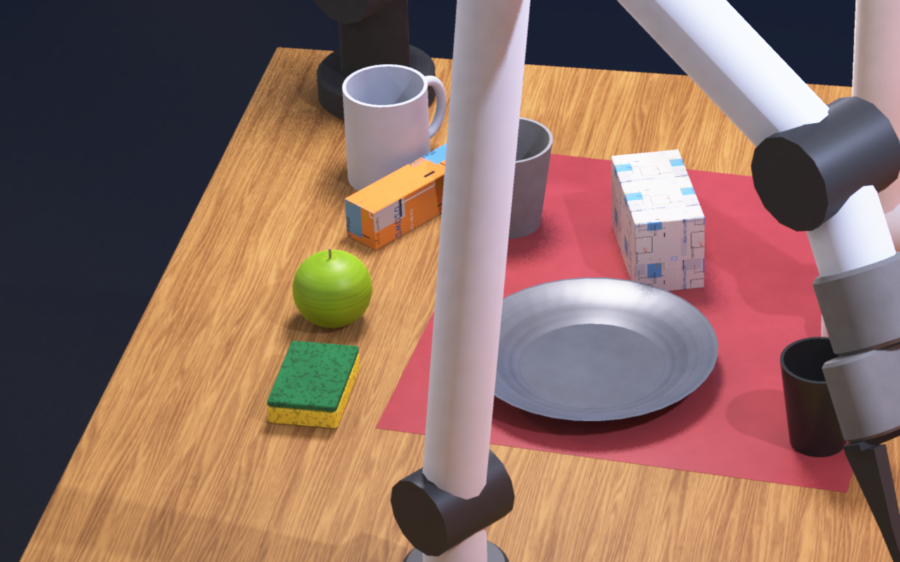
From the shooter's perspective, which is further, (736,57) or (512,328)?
(512,328)

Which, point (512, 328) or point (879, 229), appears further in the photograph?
point (512, 328)

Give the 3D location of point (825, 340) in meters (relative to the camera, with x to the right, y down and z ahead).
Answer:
(0.323, 0.051, 2.670)

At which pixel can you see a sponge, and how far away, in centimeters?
(313,384), 274.4 centimeters

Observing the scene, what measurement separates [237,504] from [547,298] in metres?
0.388

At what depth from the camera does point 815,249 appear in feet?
6.667

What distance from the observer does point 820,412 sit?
8.647 feet

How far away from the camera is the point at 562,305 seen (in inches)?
112.46

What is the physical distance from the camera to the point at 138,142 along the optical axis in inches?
185.56

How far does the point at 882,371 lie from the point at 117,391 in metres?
0.970

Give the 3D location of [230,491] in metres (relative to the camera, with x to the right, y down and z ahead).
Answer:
(-0.188, 0.180, 2.659)

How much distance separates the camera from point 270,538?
2.602 meters

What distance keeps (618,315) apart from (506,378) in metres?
0.143

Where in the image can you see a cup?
[810,398]

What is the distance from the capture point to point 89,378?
4.195 metres

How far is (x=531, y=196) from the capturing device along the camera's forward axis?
2.952 metres

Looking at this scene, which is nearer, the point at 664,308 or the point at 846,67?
the point at 664,308

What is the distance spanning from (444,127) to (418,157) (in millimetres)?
127

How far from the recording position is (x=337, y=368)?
2.764 metres
